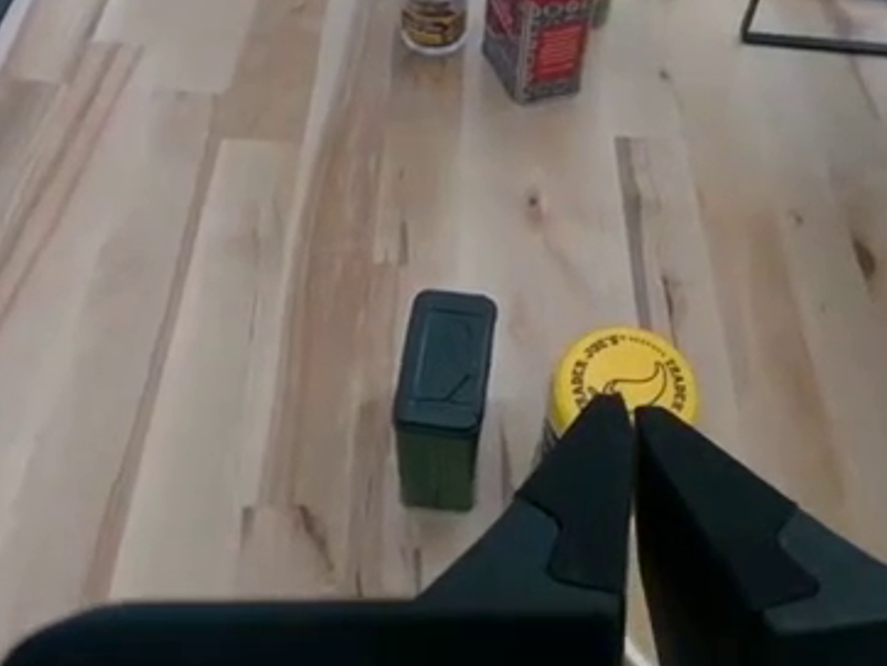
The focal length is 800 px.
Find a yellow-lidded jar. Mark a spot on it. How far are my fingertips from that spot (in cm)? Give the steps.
Where the fingertips would meet: pixel (634, 435), depth ≈ 10.9 cm
Yellow-lidded jar: pixel (621, 358), depth ≈ 26.3 cm
Forward = object depth − fingertip depth = 26.3 − 10.9 = 15.4 cm
Right of the fingertips ≈ 1.0 cm
Down from the fingertips ≈ 0.1 cm
Straight-line distance = √(forward² + right² + down²) = √(15.4² + 1.0² + 0.1²) = 15.4 cm
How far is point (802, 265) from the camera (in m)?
0.438
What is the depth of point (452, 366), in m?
0.284
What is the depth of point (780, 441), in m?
0.375
